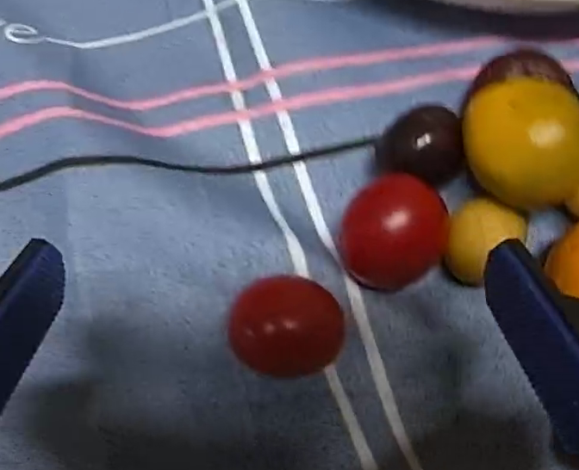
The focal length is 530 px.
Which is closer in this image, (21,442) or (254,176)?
(21,442)

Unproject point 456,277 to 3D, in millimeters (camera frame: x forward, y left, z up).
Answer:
(160, -51, -15)

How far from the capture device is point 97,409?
13.9 cm

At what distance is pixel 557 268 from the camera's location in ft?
0.456

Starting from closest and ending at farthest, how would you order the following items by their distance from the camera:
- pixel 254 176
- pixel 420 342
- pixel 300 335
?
1. pixel 300 335
2. pixel 420 342
3. pixel 254 176

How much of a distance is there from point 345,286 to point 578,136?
0.261ft

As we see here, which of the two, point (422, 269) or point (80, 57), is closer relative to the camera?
point (422, 269)

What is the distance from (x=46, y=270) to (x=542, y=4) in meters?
0.190

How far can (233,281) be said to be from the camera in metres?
0.156

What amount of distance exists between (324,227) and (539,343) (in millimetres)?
89

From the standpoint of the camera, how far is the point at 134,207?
0.157 metres

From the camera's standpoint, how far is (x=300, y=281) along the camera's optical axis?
14.0 cm

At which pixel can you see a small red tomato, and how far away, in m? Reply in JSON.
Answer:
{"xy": [286, 326], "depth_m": 0.131}

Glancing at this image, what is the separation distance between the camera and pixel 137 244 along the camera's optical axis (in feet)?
0.509

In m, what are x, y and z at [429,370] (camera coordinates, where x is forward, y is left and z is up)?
(0.149, -0.040, -0.041)

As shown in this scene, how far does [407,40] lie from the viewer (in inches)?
7.74

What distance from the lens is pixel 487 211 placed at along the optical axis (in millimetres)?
148

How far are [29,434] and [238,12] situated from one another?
0.562 feet
